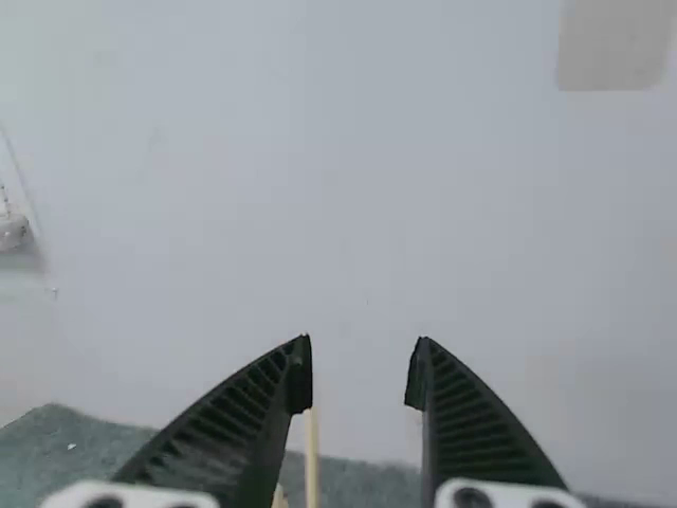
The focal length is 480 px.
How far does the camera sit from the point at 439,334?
417 mm

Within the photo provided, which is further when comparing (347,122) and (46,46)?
(46,46)

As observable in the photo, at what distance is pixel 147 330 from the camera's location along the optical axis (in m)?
0.56

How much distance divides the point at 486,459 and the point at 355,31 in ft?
1.07

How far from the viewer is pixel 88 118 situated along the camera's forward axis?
1.553 feet

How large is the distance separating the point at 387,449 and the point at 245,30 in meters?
0.41

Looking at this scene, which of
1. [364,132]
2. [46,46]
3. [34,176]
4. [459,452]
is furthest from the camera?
[34,176]

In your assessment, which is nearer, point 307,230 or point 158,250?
point 307,230

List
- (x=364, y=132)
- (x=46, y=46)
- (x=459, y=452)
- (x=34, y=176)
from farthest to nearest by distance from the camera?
(x=34, y=176) → (x=46, y=46) → (x=364, y=132) → (x=459, y=452)

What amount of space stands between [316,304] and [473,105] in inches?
8.94

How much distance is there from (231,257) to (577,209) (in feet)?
1.02

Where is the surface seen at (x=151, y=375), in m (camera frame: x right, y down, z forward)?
(-0.244, 0.149, 0.592)

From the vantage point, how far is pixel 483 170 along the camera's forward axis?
1.143 feet

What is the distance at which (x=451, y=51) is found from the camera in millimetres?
325

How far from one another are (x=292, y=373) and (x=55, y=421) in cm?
70.8

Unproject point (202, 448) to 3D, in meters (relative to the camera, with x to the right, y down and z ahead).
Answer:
(-0.026, 0.035, 0.086)

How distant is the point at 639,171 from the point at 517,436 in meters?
0.29

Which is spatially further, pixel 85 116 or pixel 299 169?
pixel 85 116

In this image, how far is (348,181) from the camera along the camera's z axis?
1.287 ft

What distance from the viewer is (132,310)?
0.56m

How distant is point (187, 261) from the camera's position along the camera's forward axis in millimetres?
499

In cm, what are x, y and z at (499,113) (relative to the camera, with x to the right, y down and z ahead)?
(10.4, -9.7, 33.0)

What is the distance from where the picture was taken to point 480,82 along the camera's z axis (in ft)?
1.07
